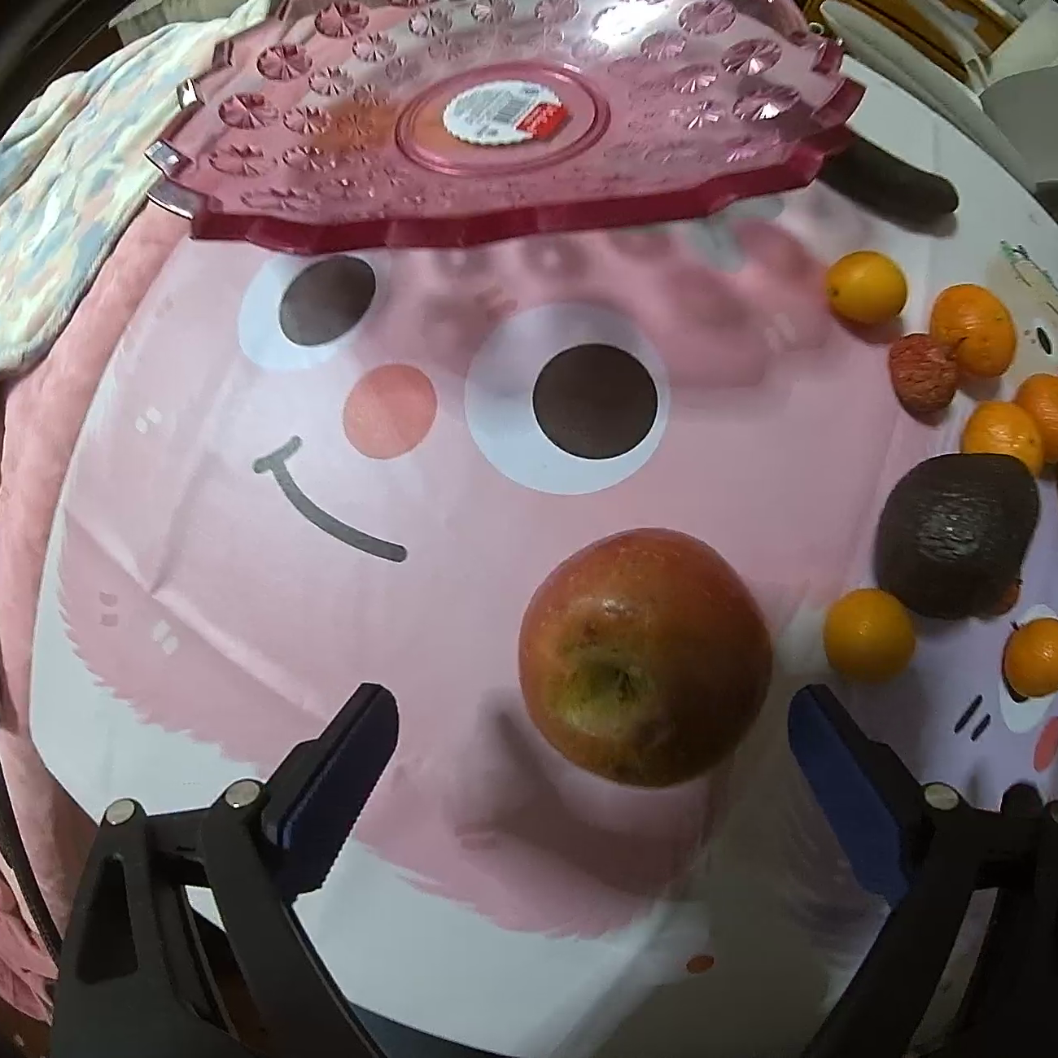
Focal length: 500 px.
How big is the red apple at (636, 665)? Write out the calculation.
Physical span: about 6.2 cm
Opposite edges: (555, 747), (732, 570)
Apparent span = sqrt((732 - 555)^2 + (747 - 570)^2) = 250 px
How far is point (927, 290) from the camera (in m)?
0.18
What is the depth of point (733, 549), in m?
0.17
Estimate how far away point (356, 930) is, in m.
0.15
